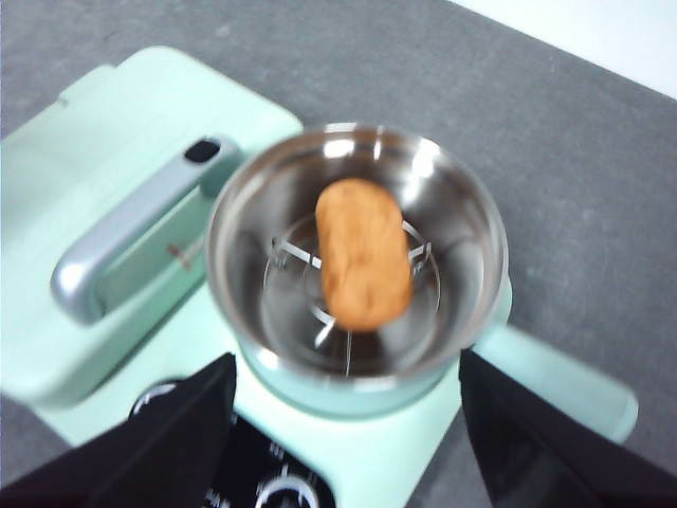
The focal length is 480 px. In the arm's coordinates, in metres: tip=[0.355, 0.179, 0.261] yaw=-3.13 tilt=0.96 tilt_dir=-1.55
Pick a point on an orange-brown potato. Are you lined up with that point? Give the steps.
Orange-brown potato: pixel (364, 267)
Where the gripper would land, going straight down: (348, 478)
Error right in the image: about 0.008 m
Error up in the image: about 0.085 m
Image right, in the arm's axes = (cos(yaw), sin(yaw)) = (cos(-3.13), sin(-3.13)) = (-1.000, -0.012)
Image up, in the arm's axes = (-sin(yaw), cos(yaw)) = (0.012, -1.000)
Move = error right * image right + error up * image up = 0.008 * (-1.000, -0.012) + 0.085 * (0.012, -1.000) = (-0.007, -0.085) m
New position = tip + move = (0.355, 0.179) + (-0.007, -0.085) = (0.348, 0.094) m
Distance to move = sqrt((-0.007)^2 + (-0.085)^2) = 0.085 m
Lined up (within 0.02 m)? 0.085 >= 0.02, so no
